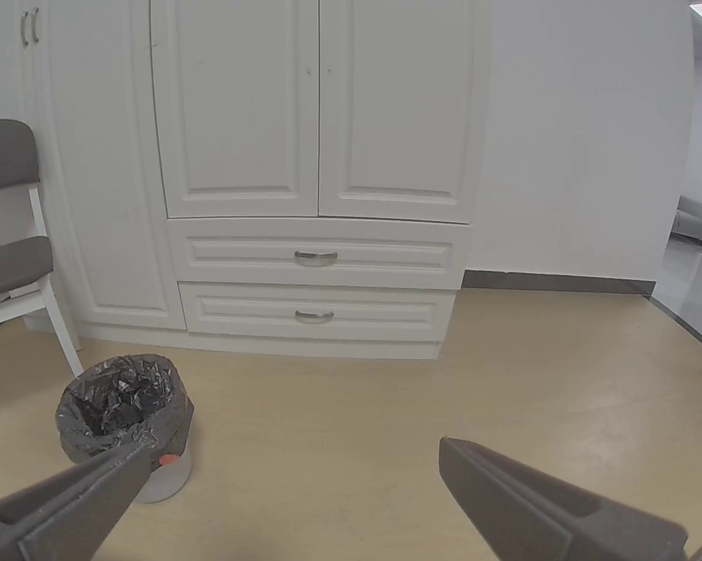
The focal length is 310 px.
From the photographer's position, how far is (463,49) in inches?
24.46

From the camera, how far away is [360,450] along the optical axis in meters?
0.675

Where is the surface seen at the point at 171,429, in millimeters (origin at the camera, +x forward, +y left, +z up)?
(410, 275, -238)

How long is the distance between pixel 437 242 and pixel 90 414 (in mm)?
864

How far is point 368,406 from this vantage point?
807 mm

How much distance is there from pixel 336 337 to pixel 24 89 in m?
1.200

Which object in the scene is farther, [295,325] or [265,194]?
[295,325]

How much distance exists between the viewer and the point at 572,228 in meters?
1.426

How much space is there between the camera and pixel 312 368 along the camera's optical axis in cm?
92.5

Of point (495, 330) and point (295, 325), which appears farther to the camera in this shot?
point (495, 330)

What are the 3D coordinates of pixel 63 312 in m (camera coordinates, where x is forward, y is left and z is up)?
(0.753, 0.926, -0.102)

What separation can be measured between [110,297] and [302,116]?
80.0cm

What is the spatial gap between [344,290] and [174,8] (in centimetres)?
83.3

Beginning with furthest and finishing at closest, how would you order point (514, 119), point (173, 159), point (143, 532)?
1. point (514, 119)
2. point (173, 159)
3. point (143, 532)

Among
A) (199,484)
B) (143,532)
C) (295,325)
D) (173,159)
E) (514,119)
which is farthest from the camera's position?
(514,119)

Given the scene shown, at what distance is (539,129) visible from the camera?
1215 millimetres

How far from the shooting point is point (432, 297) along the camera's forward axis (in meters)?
0.888

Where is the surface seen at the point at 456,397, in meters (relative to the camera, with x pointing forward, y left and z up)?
(0.857, -0.306, -0.325)

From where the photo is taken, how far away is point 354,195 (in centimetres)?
75.6

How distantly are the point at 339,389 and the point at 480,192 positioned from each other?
1.019 metres

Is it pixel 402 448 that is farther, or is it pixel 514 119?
pixel 514 119

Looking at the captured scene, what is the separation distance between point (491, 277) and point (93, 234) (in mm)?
1637

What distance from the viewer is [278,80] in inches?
24.54
